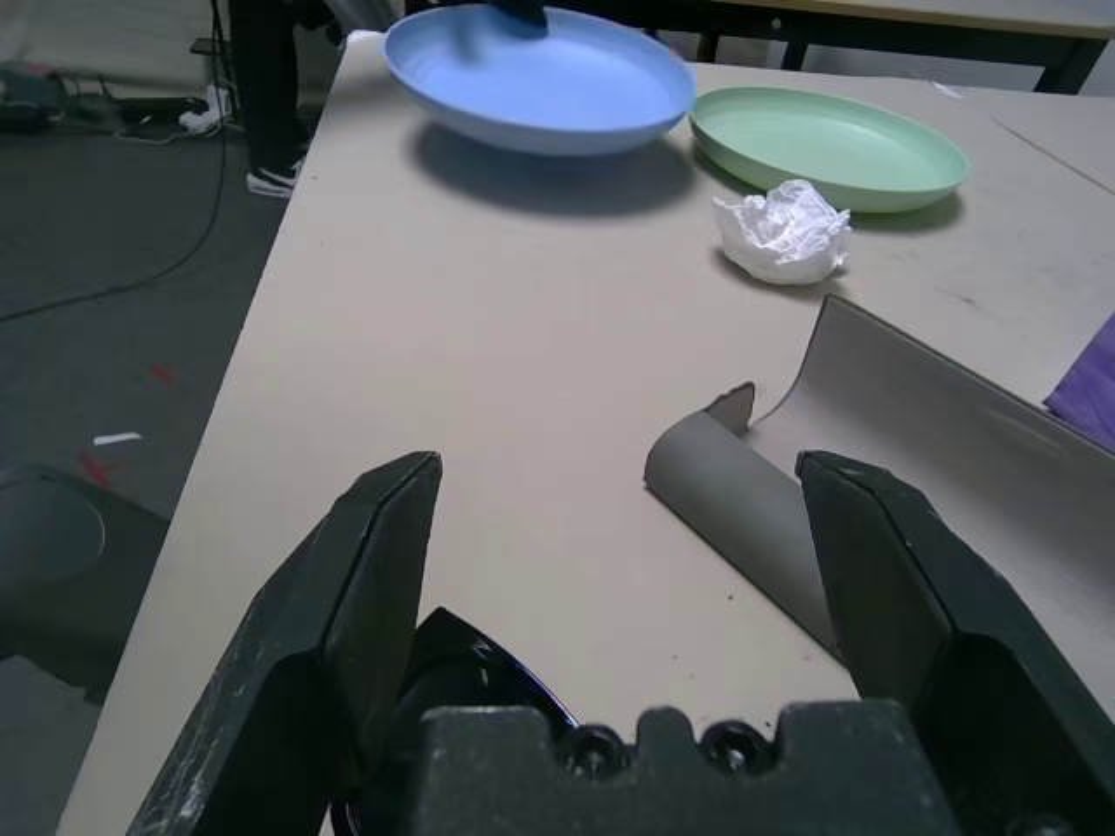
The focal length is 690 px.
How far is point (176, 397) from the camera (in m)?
1.292
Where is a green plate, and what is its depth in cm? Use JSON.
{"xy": [868, 157], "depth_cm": 51.0}
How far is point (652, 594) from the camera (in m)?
0.207
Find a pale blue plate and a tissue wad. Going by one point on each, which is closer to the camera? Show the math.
Pale blue plate: pixel (586, 87), depth ≈ 47.2 cm
Tissue wad: pixel (784, 235), depth ≈ 33.5 cm
Compare the depths: 33.5 < 47.2
Closer to the camera: tissue wad
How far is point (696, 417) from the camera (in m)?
0.232
